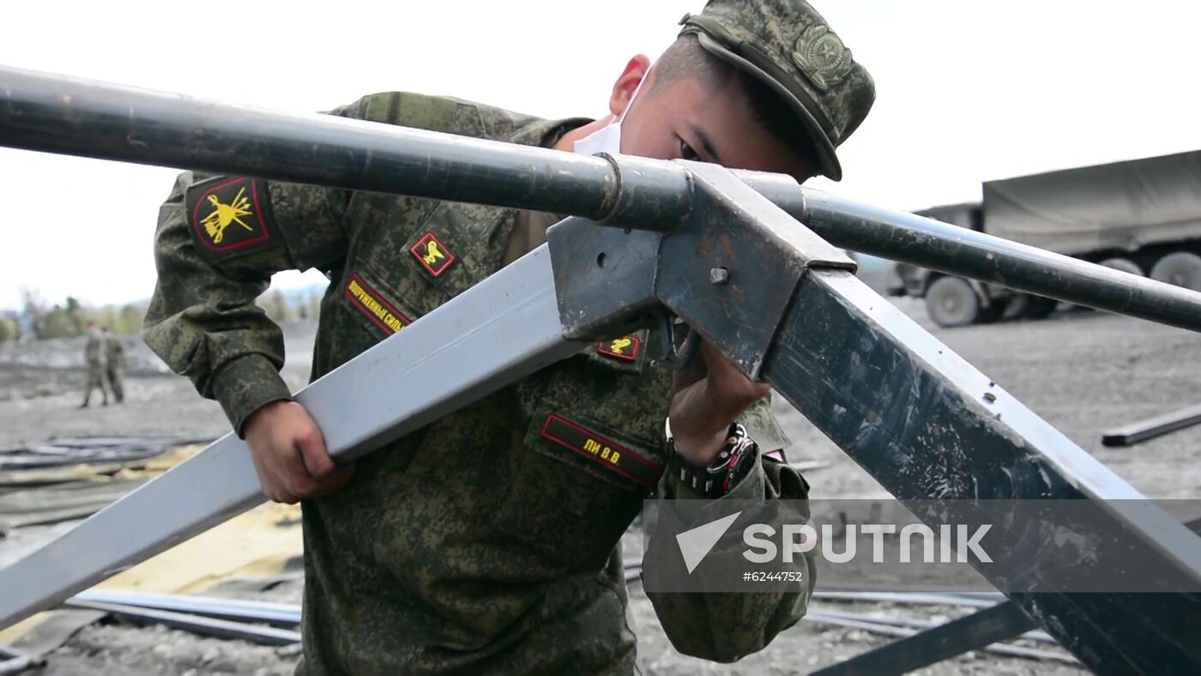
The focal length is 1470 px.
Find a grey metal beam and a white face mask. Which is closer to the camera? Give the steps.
Grey metal beam: at (196, 622), depth ~ 305.9 cm
White face mask: at (608, 131), depth ~ 146.0 cm
Depths: 146.0 < 305.9
Closer: white face mask
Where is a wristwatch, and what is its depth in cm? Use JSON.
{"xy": [718, 467], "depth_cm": 140.7}
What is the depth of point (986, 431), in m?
0.900
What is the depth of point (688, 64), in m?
1.409
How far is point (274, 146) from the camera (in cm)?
93.9
